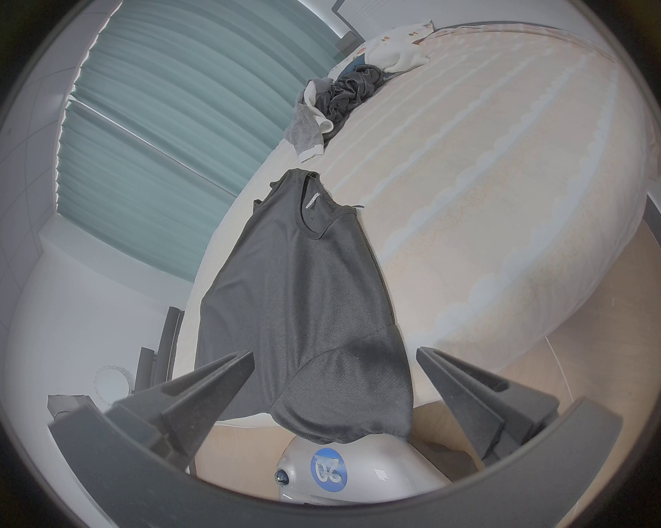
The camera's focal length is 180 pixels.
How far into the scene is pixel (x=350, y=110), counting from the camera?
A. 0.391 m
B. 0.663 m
A
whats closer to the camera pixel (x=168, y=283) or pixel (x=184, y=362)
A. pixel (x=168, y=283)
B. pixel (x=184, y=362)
B
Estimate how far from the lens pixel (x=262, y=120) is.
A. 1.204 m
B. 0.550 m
A
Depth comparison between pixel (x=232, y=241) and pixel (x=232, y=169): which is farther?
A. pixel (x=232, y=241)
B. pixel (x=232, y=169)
B
